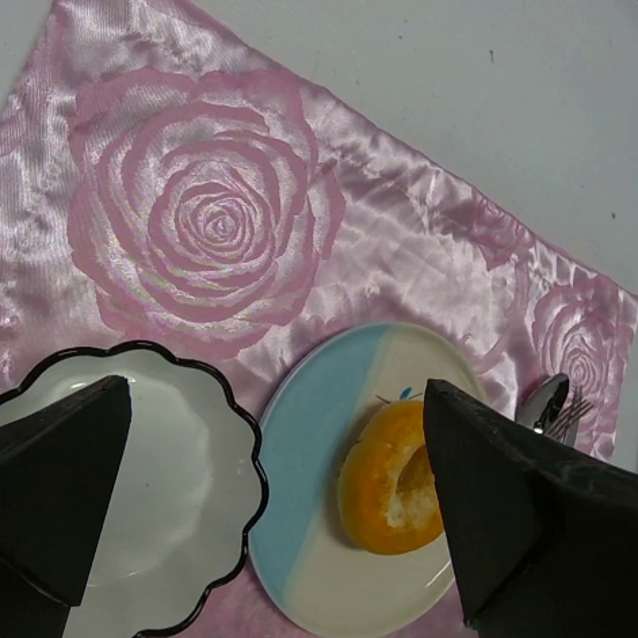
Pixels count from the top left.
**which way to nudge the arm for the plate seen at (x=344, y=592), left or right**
The answer is right.

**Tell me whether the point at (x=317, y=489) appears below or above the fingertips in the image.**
The point at (x=317, y=489) appears below the fingertips in the image.

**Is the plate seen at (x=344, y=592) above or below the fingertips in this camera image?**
In the camera image, the plate seen at (x=344, y=592) is below the fingertips.

